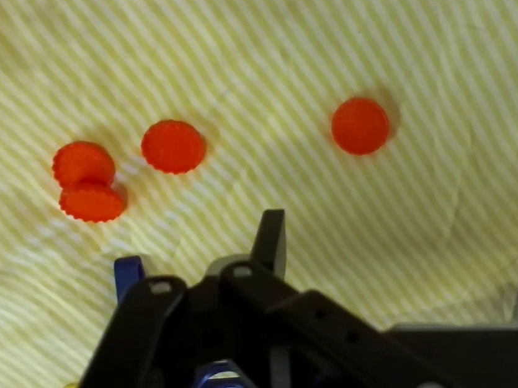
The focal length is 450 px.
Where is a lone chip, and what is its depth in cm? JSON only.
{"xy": [360, 125], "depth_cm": 24.8}
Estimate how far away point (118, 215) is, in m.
0.258
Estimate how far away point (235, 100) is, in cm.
24.1
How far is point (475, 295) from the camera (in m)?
0.288
